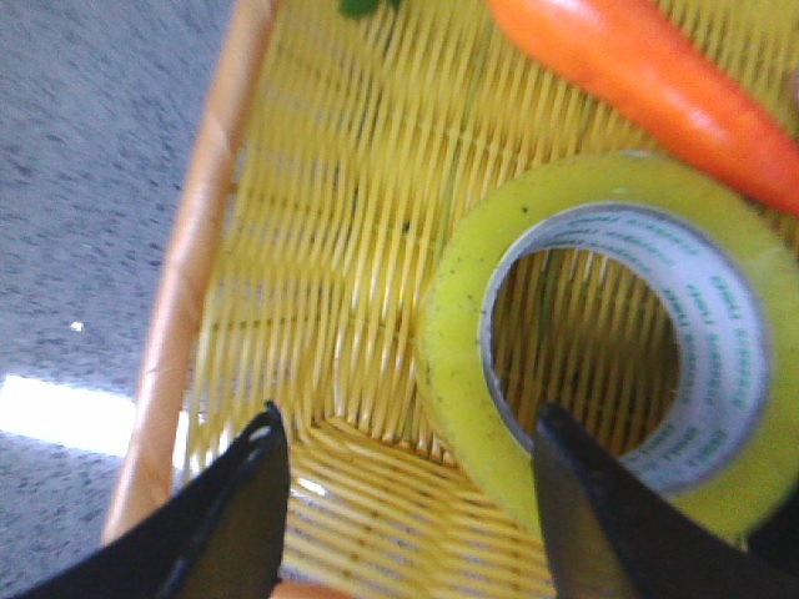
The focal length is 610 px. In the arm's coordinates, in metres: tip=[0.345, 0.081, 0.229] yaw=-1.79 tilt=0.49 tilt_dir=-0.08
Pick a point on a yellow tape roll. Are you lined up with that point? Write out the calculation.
Yellow tape roll: pixel (719, 456)
Where the gripper would land: (428, 410)
Offset right in the image ~ 0.084 m
Offset up in the image ~ -0.012 m
Image right, in the arm's axes = (cos(yaw), sin(yaw)) = (cos(-1.79), sin(-1.79)) = (-0.217, -0.976)
Image up, in the arm's axes = (-sin(yaw), cos(yaw)) = (0.976, -0.217)
Move = offset right * image right + offset up * image up = 0.084 * (-0.217, -0.976) + (-0.012) * (0.976, -0.217) = (-0.030, -0.079) m
Goal = tip + move = (0.345, 0.081) + (-0.030, -0.079) = (0.315, 0.002) m
Distance to move = sqrt((-0.030)**2 + (-0.079)**2) = 0.085 m
Lined up (within 0.02 m)? 0.085 >= 0.02, so no
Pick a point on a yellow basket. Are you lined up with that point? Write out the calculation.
Yellow basket: pixel (353, 136)
Where the gripper would land: (428, 410)
Offset right in the image ~ -0.025 m
Offset up in the image ~ 0.102 m
Image right, in the arm's axes = (cos(yaw), sin(yaw)) = (cos(-1.79), sin(-1.79)) = (-0.217, -0.976)
Image up, in the arm's axes = (-sin(yaw), cos(yaw)) = (0.976, -0.217)
Move = offset right * image right + offset up * image up = -0.025 * (-0.217, -0.976) + 0.102 * (0.976, -0.217) = (0.105, 0.002) m
Goal = tip + move = (0.345, 0.081) + (0.105, 0.002) = (0.450, 0.083) m
Distance to move = sqrt(0.105**2 + 0.002**2) = 0.105 m
Lined up (within 0.02 m)? 0.105 >= 0.02, so no
